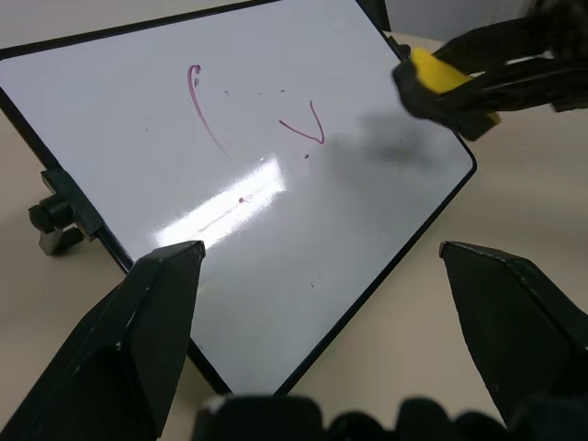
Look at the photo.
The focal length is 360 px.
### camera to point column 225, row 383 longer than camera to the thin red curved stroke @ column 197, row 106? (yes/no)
No.

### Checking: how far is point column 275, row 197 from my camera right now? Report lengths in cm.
21.6

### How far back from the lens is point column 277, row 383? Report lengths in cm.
17.7

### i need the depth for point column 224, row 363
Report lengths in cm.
17.1

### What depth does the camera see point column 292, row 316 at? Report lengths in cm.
19.7

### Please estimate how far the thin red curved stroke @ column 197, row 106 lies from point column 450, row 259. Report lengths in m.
0.167

